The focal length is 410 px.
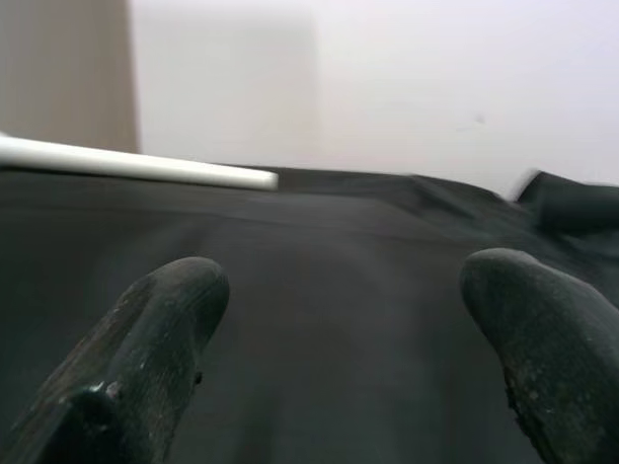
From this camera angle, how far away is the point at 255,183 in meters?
0.54

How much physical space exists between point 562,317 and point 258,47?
62.7 cm

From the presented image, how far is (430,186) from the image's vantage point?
0.54 meters

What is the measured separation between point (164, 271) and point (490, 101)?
620 mm

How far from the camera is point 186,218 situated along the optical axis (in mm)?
350

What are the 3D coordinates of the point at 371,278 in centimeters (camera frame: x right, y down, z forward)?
(3.9, 2.9, 25.9)

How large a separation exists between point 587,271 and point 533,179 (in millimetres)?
205

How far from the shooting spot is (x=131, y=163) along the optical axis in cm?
52.7

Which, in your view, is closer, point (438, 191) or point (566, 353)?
point (566, 353)

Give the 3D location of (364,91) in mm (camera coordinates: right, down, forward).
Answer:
(82, -210, 612)

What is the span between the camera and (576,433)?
6.3 cm

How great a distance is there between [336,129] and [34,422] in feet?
1.99

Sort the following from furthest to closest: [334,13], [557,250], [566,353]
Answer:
[334,13], [557,250], [566,353]

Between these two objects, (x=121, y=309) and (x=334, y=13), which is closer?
(x=121, y=309)

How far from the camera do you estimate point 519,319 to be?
3.09 inches

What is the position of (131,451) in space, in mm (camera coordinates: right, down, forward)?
(-27, 33, 62)

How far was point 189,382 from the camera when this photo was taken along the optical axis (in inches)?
3.12

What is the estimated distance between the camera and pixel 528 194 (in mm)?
553

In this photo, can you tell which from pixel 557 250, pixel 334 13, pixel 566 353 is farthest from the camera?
pixel 334 13

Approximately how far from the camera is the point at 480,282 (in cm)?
9.4

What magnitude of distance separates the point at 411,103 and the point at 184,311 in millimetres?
597

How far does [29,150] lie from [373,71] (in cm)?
47.7
